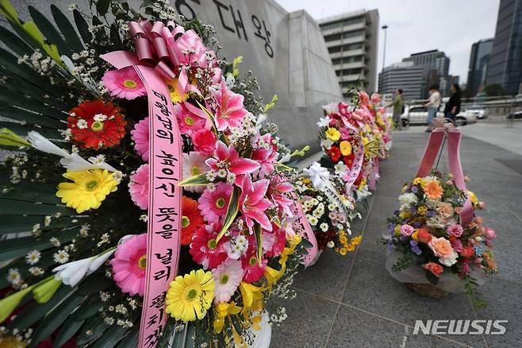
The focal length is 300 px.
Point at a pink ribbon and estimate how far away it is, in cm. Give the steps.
Pixel: (452, 161)
Endpoints: (435, 129), (469, 223)
Span in the image = sqrt((469 - 435)^2 + (223 - 129)^2) = 100 px
Physical span: about 44.8 cm
Distance from the camera = focal length * physical span / span in the image = 300 * 44.8 / 100 = 134.4 cm
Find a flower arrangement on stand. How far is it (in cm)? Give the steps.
Pixel: (440, 230)
Endpoints: (435, 130), (442, 295)
Span in the image = sqrt((442 - 435)^2 + (295 - 130)^2) = 165 px
Physical span: about 67.5 cm
Distance from the camera = focal length * physical span / span in the image = 300 * 67.5 / 165 = 122.7 cm
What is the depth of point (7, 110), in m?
0.631
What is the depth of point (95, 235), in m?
0.663
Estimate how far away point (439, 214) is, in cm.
122.3
